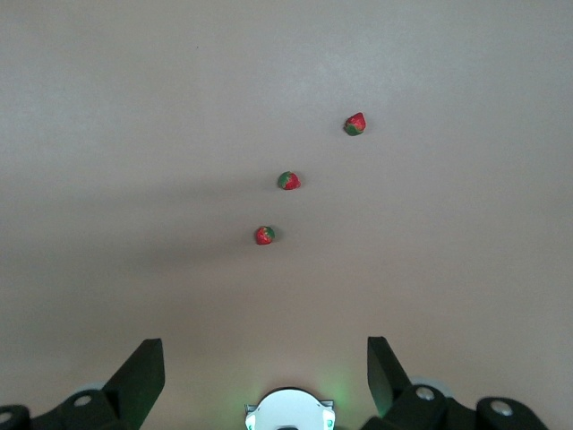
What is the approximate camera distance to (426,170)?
598 millimetres

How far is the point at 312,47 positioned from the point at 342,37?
1.96 inches

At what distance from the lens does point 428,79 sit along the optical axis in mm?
558

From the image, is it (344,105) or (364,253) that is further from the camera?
(364,253)

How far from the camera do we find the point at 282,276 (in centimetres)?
65.6

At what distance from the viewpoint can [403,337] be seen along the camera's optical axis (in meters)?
0.687

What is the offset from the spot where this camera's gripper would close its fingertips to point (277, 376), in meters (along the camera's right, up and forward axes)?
(-0.012, -0.273, 0.554)

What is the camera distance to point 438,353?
0.695 meters

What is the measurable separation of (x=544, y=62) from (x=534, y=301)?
16.92 inches

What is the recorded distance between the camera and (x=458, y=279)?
652 millimetres

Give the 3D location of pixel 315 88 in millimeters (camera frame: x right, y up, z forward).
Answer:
(44, 209, 565)

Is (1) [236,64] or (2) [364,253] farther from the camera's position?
(2) [364,253]

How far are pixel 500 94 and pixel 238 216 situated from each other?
48.3 cm

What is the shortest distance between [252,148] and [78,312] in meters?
0.478

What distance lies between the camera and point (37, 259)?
25.78 inches

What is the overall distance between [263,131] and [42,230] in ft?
1.488

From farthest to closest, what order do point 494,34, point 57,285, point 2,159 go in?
point 57,285 > point 2,159 > point 494,34

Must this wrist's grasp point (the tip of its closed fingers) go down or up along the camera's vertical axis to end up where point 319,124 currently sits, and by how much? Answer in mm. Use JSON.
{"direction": "up", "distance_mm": 214}

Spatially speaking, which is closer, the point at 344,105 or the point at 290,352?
the point at 344,105

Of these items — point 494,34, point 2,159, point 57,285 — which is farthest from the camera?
point 57,285

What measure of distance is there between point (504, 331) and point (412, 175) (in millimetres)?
377

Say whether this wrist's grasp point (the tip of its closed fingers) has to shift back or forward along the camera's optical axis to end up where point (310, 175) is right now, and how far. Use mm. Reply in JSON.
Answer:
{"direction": "forward", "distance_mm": 441}

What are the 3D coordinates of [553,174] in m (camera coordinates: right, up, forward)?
(0.458, 0.073, 0.593)

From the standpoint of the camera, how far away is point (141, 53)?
554 millimetres

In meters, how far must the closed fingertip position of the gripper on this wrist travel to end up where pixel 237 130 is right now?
0.475

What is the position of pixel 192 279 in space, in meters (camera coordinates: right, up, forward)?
(-0.185, -0.121, 0.661)

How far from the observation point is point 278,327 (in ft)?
2.246
